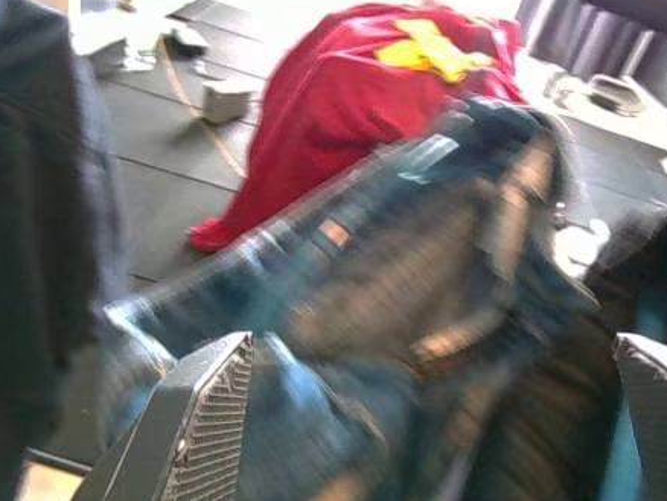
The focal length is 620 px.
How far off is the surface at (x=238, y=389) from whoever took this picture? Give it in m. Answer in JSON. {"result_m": 0.102}
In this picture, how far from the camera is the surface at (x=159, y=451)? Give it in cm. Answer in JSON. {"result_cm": 7.7}
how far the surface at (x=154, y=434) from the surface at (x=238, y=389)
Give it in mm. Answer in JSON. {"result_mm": 23}
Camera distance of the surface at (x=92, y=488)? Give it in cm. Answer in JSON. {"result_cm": 7.5}
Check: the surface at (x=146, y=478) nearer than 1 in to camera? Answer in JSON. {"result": false}
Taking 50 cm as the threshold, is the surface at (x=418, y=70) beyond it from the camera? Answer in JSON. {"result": true}
